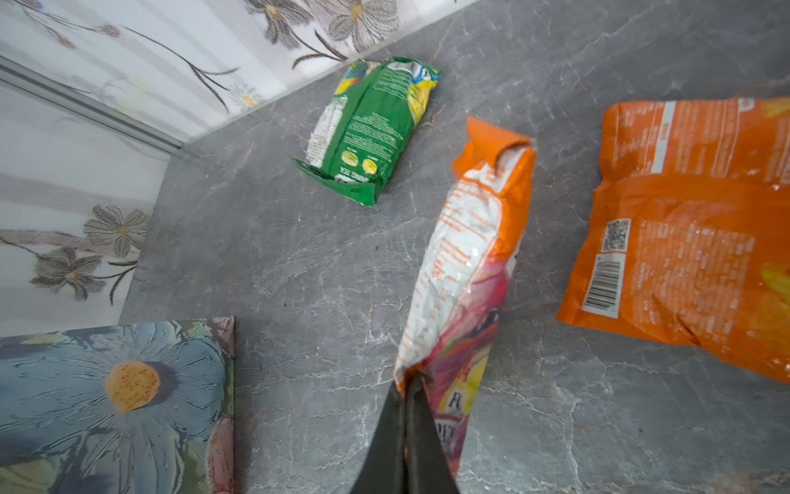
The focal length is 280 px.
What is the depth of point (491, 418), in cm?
17.8
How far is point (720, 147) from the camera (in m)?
0.128
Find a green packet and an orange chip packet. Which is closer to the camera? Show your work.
Green packet: at (371, 115), depth ≈ 26.1 cm
Orange chip packet: at (681, 273), depth ≈ 13.1 cm
Compare the depths: 13.1 < 26.1
Answer: orange chip packet
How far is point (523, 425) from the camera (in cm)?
16.9
